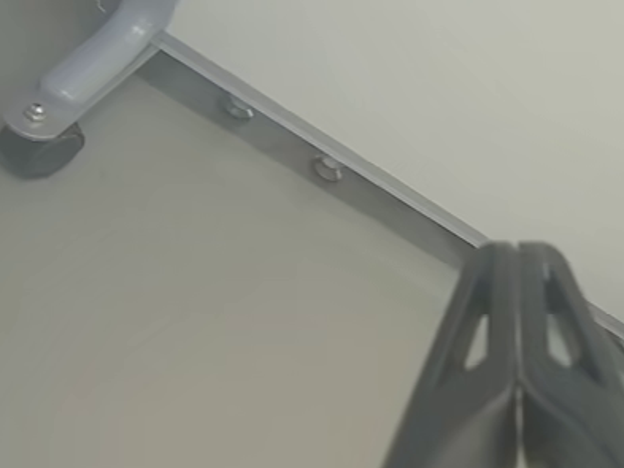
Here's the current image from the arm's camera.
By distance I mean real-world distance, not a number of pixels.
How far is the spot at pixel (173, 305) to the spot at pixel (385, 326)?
About 22.2cm apart.

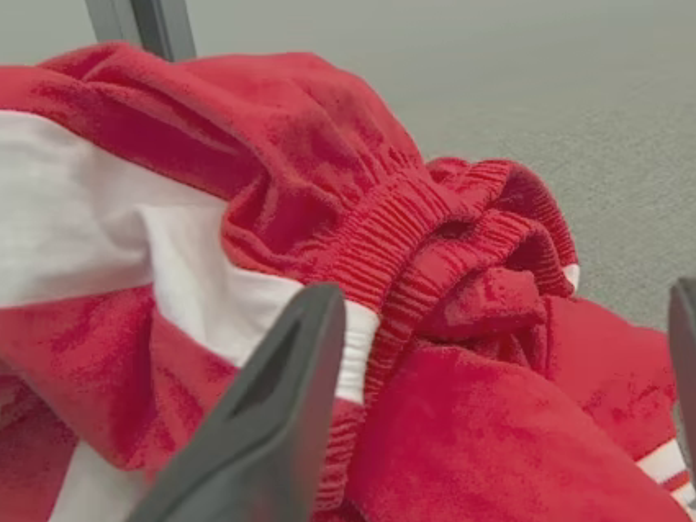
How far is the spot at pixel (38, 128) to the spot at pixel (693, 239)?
About 21.4cm apart.

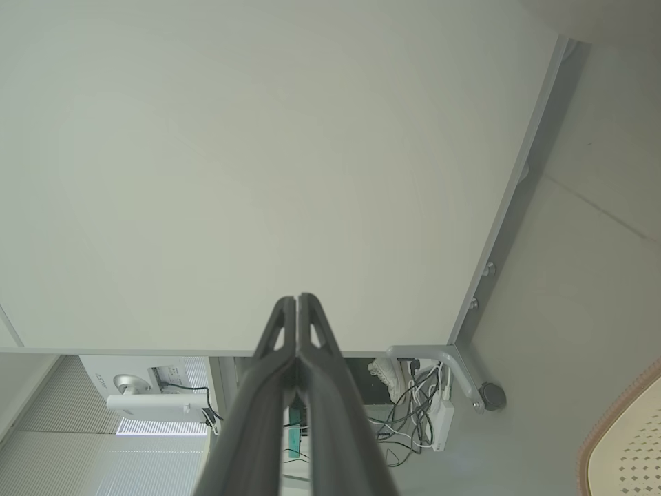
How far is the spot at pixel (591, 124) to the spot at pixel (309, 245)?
About 56.8cm apart.

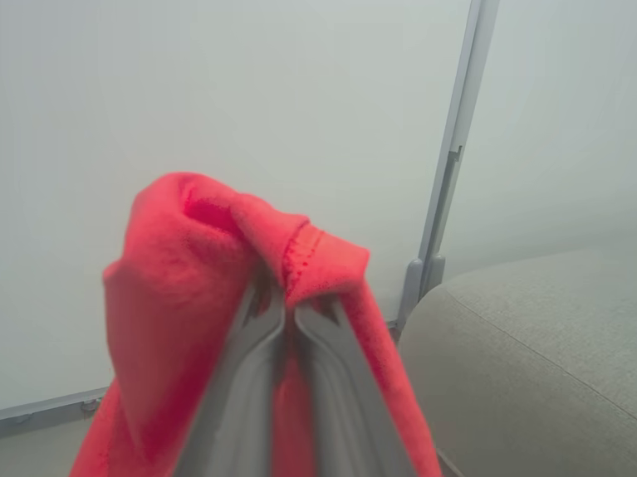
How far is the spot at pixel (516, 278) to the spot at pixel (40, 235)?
About 73.3cm apart.

